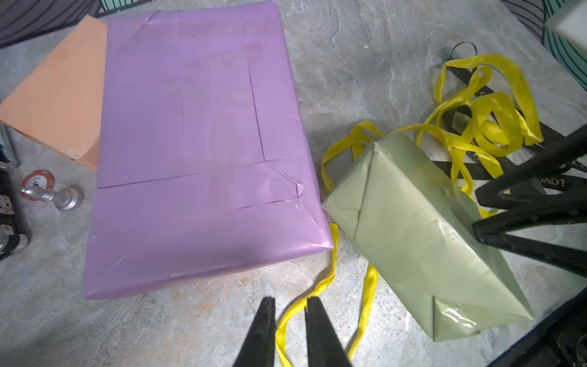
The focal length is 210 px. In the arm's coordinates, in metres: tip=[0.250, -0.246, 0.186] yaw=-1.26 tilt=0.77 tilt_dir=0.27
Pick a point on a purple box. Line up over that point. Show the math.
Purple box: at (206, 205)
Spot straight below the gripper: (283, 273)
Error right in the image ≈ -0.059 m
Error up in the image ≈ 0.054 m
Image right, in the arm's axes = (cos(yaw), sin(yaw)) = (cos(-1.26), sin(-1.26)) = (0.306, -0.952)
Image up, in the arm's axes = (-sin(yaw), cos(yaw)) = (0.952, 0.306)
Move = error right × image right + error up × image up = -0.059 × (0.306, -0.952) + 0.054 × (0.952, 0.306) = (0.033, 0.073) m
Goal = tip + move = (0.250, -0.246) + (0.033, 0.073) = (0.283, -0.173) m
Distance to move = √(0.033² + 0.073²) = 0.080 m
Lined up before moving (within 0.02 m)? 0.080 ≥ 0.02, so no
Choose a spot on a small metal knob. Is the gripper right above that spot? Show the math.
Small metal knob: at (68, 199)
Spot straight below the gripper: (283, 273)
Error right in the image ≈ -0.274 m
Error up in the image ≈ 0.084 m
Image right, in the arm's axes = (cos(yaw), sin(yaw)) = (cos(-1.26), sin(-1.26)) = (0.306, -0.952)
Image up, in the arm's axes = (-sin(yaw), cos(yaw)) = (0.952, 0.306)
Move = error right × image right + error up × image up = -0.274 × (0.306, -0.952) + 0.084 × (0.952, 0.306) = (-0.004, 0.287) m
Goal = tip + move = (0.250, -0.246) + (-0.004, 0.287) = (0.246, 0.041) m
Distance to move = √((-0.004)² + 0.287²) = 0.287 m
Lined up (within 0.02 m)? 0.287 ≥ 0.02, so no
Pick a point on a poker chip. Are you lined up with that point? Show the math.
Poker chip: at (46, 177)
Spot straight below the gripper: (283, 273)
Error right in the image ≈ -0.325 m
Error up in the image ≈ 0.116 m
Image right, in the arm's axes = (cos(yaw), sin(yaw)) = (cos(-1.26), sin(-1.26)) = (0.306, -0.952)
Image up, in the arm's axes = (-sin(yaw), cos(yaw)) = (0.952, 0.306)
Move = error right × image right + error up × image up = -0.325 × (0.306, -0.952) + 0.116 × (0.952, 0.306) = (0.011, 0.345) m
Goal = tip + move = (0.250, -0.246) + (0.011, 0.345) = (0.261, 0.099) m
Distance to move = √(0.011² + 0.345²) = 0.345 m
Lined up (within 0.02 m)? 0.345 ≥ 0.02, so no
